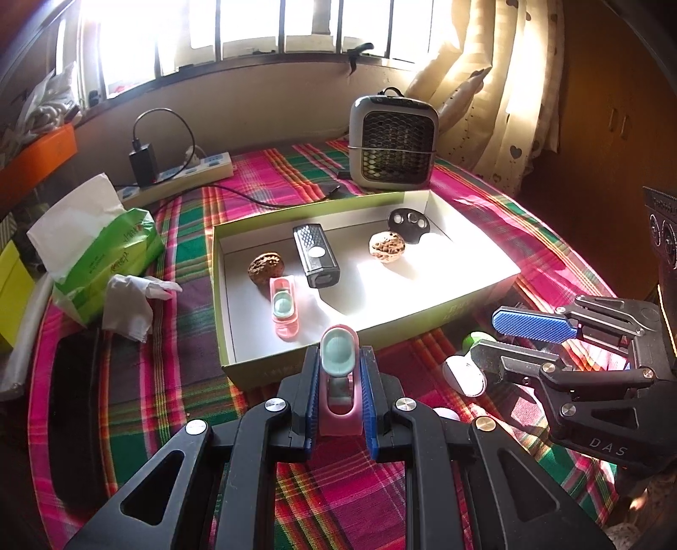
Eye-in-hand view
Are the camera and the spot at pixel (x=396, y=303) separated by more than 10 cm? Answer yes or no. Yes
Is it the case that the green box at (x=380, y=334) lies farther from the camera than the charger at (x=144, y=165)? Answer yes or no. No
Tell me the distance from the viewpoint to the small grey heater at (x=393, y=140). Answer in a sentence. The distance between the lens and the small grey heater at (x=393, y=140) is 28.4 cm.
What's the depth to the crumpled tissue at (x=131, y=304)? Answer in a sentence. The distance between the lens and the crumpled tissue at (x=131, y=304) is 16.5 cm.
What distance separates the spot at pixel (x=246, y=420) from the camera? Answer in a sentence. From where the picture was taken, the spot at pixel (x=246, y=420) is about 6.8 cm away.
Could you estimate how far the spot at pixel (x=323, y=393) is from the camera? Answer in a sentence. Along the camera's viewing axis, the spot at pixel (x=323, y=393) is 9.8 cm out.
depth from camera for the spot at pixel (x=384, y=221)
Answer in a sentence. The spot at pixel (x=384, y=221) appears at a camera distance of 28.0 cm.
Is the spot at pixel (x=169, y=147) farther from the camera than the spot at pixel (x=486, y=446), or is it the other way around? Answer in a sentence. Between the spot at pixel (x=169, y=147) and the spot at pixel (x=486, y=446), the greater distance from the camera belongs to the spot at pixel (x=169, y=147).
